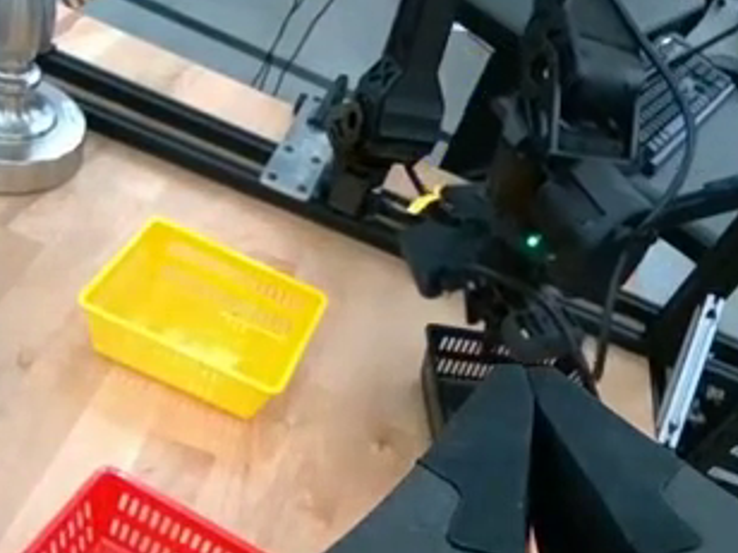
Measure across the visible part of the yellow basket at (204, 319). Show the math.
Actual size: about 11.4 cm
Edges: (166, 382), (227, 249)
Size in pixels = sqrt((227 - 166)^2 + (382 - 249)^2) = 146 px
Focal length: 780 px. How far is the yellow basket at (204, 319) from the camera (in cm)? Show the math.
Distance = focal length * actual size / size in pixels = 780 * 11.4 / 146 = 60.9 cm
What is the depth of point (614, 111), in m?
0.482
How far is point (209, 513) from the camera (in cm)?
51.4
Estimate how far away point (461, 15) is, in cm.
97.3
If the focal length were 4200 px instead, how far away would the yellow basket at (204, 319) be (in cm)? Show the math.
Distance = focal length * actual size / size in pixels = 4200 * 11.4 / 146 = 327.9 cm
